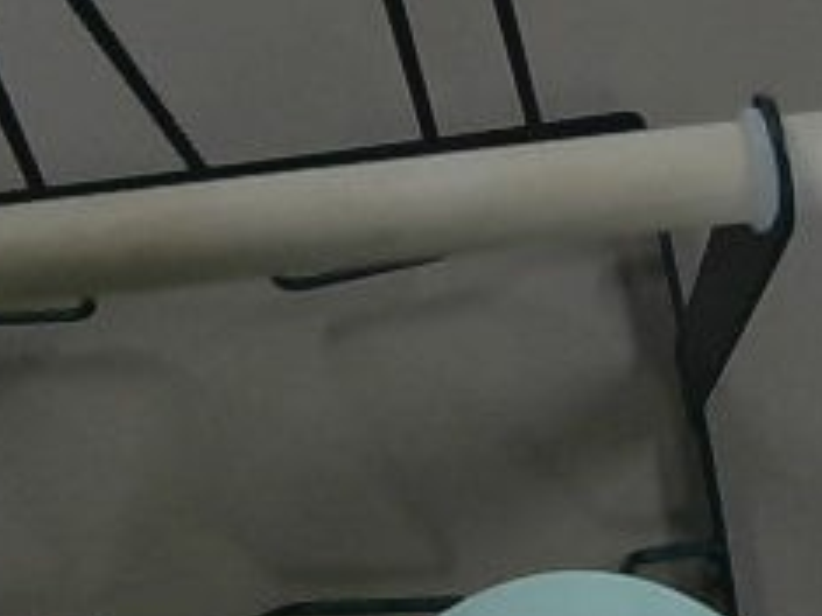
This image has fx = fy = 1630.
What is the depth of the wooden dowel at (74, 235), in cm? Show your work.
Actual size ≈ 1.2 cm
Opposite edges: (70, 197), (81, 290)
Size in pixels = √((81 − 70)² + (290 − 197)²) = 94 px
Depth = focal length × actual size / size in pixels = 1630 × 1.2 / 94 = 20.8 cm
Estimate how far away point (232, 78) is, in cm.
40.7
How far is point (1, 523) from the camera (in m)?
0.379
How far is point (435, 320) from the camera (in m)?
0.391
